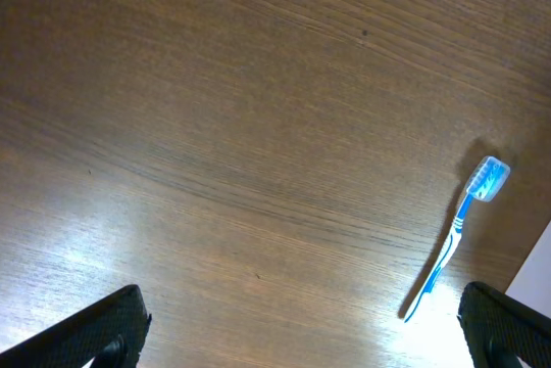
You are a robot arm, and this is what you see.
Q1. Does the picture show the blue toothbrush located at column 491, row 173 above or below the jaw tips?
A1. Above.

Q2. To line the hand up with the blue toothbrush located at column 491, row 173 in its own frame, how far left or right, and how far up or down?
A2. Right 155 mm, then down 41 mm.

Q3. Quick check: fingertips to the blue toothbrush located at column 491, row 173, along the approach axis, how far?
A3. 182 mm.

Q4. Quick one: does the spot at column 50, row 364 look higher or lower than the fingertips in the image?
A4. Lower.

